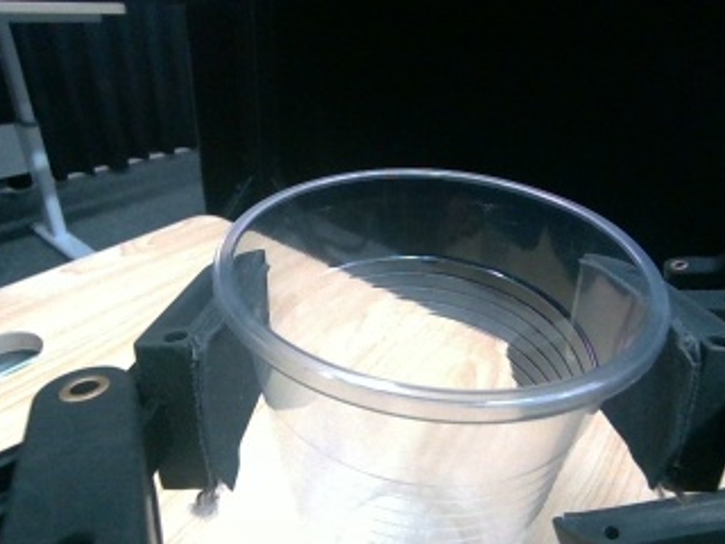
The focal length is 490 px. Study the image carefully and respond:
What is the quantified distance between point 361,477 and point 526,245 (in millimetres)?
67

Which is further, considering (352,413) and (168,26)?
(168,26)

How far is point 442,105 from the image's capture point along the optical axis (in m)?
0.918

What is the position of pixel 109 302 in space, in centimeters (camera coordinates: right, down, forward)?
(-20.8, 2.5, 41.0)

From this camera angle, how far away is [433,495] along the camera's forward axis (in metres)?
0.067

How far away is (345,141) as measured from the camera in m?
1.137

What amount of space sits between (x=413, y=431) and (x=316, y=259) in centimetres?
5.7

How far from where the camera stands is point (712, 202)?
678mm

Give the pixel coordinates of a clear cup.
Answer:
(429, 341)

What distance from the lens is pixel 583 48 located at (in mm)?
721

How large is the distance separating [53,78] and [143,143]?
460mm

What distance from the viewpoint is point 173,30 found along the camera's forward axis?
2.251m

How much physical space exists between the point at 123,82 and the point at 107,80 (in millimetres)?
69

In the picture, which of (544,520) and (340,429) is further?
(544,520)

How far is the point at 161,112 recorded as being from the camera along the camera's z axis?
2356mm

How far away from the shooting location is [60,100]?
1.995m

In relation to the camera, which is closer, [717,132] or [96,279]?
[96,279]

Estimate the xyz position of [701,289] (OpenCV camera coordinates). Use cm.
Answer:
(11.2, 0.6, 15.8)
